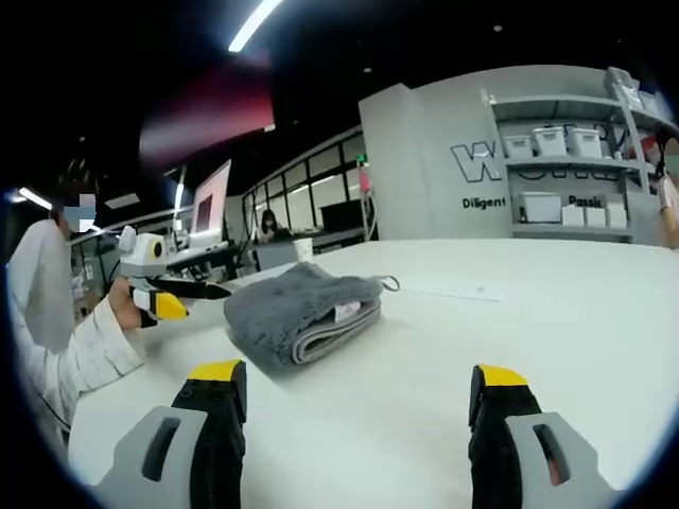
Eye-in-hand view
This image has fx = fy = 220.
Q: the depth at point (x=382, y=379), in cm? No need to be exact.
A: About 18 centimeters
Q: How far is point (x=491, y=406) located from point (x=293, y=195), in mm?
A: About 5448 millimeters
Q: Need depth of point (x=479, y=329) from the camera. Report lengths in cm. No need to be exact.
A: About 22 centimeters
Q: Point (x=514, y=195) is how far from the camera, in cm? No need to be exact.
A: About 188 centimeters
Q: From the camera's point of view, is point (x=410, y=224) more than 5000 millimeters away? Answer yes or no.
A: No
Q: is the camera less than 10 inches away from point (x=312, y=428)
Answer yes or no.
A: Yes
